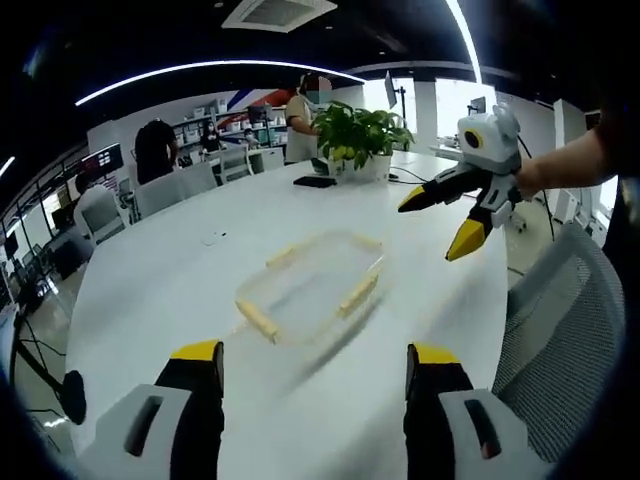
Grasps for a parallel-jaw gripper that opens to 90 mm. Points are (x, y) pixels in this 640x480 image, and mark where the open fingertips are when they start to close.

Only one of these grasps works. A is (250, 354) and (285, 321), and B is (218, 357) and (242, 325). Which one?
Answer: A

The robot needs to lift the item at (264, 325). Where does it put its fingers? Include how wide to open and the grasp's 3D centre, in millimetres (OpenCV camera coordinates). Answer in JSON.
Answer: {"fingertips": [[250, 343], [277, 323]], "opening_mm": 36, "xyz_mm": [-55, 90, 204]}

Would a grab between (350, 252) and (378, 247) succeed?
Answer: Yes

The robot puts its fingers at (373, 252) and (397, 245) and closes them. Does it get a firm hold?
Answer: No

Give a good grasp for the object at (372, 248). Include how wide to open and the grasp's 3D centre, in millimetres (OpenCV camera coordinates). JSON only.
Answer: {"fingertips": [[359, 259], [385, 251]], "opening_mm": 55, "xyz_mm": [97, 14, 359]}

